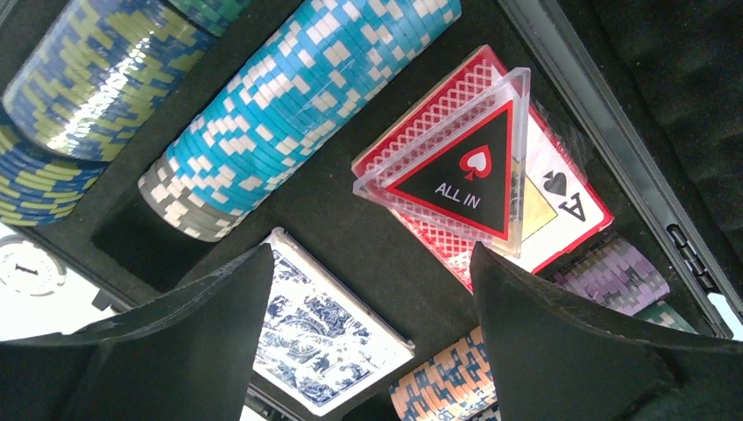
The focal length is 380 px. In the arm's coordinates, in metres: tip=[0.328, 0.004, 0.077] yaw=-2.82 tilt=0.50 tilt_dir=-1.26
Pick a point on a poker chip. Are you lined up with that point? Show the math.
Poker chip: at (119, 48)
Going straight down, the gripper lands at: (370, 236)
Gap right in the image ≈ -0.080 m
Gap up in the image ≈ 0.074 m
Image right, in the arm's axes = (cos(yaw), sin(yaw)) = (cos(-2.82), sin(-2.82)) = (-0.949, -0.316)
Image up, in the arm's axes = (-sin(yaw), cos(yaw)) = (0.316, -0.949)
Move = gap right * image right + gap up * image up = -0.080 * (-0.949, -0.316) + 0.074 * (0.316, -0.949) = (0.099, -0.045) m
Target = tip + move = (0.328, 0.004) + (0.099, -0.045) = (0.427, -0.041) m
Distance to move = sqrt(0.099^2 + (-0.045)^2) = 0.109 m
Lined up (within 0.02 m)? 0.109 >= 0.02, so no
